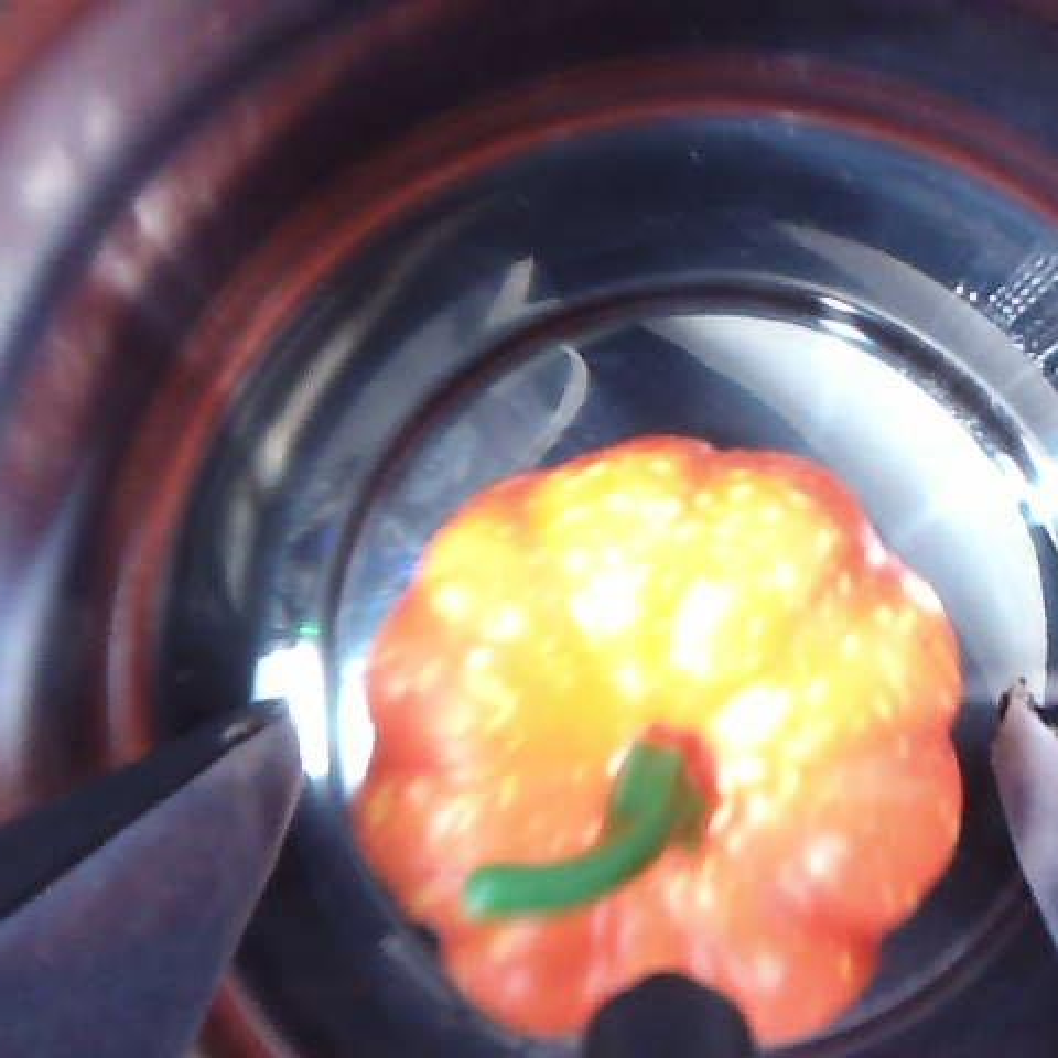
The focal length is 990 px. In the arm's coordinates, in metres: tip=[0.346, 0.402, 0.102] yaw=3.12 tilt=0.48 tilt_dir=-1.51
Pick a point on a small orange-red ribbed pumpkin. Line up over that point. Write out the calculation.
Small orange-red ribbed pumpkin: at (671, 847)
Where the gripper would land: (651, 718)
Offset right in the image: about 0.002 m
Offset up in the image: about -0.011 m
Image right, in the arm's axes = (cos(yaw), sin(yaw)) = (cos(3.12), sin(3.12)) = (-1.000, 0.022)
Image up, in the arm's axes = (-sin(yaw), cos(yaw)) = (-0.022, -1.000)
Move = offset right * image right + offset up * image up = 0.002 * (-1.000, 0.022) + (-0.011) * (-0.022, -1.000) = (-0.002, 0.011) m
New position = tip + move = (0.346, 0.402) + (-0.002, 0.011) = (0.344, 0.413) m
Distance to move = sqrt((-0.002)^2 + 0.011^2) = 0.011 m
Lined up before the move (within 0.02 m)? 0.011 < 0.02, so yes
